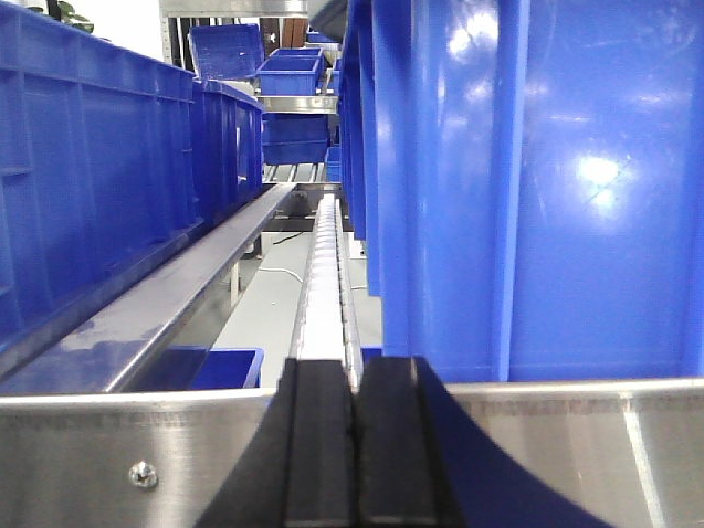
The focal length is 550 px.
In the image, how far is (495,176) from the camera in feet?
0.605

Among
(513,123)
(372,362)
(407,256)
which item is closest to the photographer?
(372,362)

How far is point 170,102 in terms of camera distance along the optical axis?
0.475 metres

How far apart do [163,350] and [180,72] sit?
32.1 centimetres

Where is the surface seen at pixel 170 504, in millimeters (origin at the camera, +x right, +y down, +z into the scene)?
(-62, 82, 191)

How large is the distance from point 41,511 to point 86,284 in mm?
170

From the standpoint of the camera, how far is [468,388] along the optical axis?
0.662ft

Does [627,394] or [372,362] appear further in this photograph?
[627,394]

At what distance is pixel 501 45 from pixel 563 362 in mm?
117

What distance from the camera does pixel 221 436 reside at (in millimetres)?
198

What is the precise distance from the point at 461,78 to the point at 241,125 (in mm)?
639

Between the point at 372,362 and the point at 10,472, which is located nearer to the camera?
the point at 372,362

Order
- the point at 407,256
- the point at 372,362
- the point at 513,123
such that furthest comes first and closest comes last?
the point at 407,256
the point at 513,123
the point at 372,362

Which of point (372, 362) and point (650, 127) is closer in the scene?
point (372, 362)

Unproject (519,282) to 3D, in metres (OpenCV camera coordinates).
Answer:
(0.059, 0.006, 0.191)

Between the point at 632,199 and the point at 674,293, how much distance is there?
39 millimetres

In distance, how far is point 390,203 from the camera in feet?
0.716

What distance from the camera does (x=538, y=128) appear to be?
0.600 feet

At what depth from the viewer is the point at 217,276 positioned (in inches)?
17.12

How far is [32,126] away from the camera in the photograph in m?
0.280

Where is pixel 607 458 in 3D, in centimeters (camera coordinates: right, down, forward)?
(9.3, 7.1, 20.2)

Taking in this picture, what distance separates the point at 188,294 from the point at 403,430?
0.300 m

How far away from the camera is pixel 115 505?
7.46 inches
